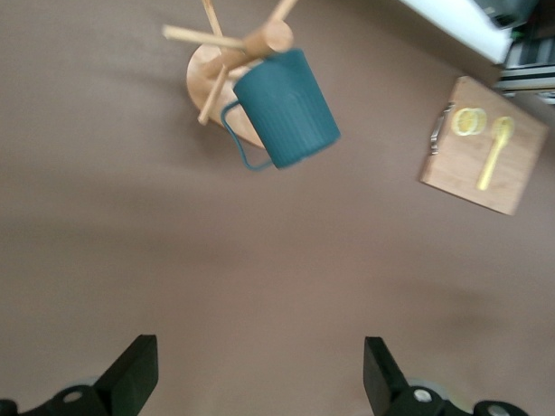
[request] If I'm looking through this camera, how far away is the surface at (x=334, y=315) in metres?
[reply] 0.773
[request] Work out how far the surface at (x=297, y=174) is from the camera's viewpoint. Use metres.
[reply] 0.653
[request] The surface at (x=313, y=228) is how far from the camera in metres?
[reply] 0.694
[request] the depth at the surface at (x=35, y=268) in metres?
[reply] 0.532
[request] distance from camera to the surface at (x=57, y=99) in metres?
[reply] 0.488
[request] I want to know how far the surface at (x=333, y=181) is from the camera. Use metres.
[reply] 0.684
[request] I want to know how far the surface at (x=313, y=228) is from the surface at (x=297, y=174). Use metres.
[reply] 0.115
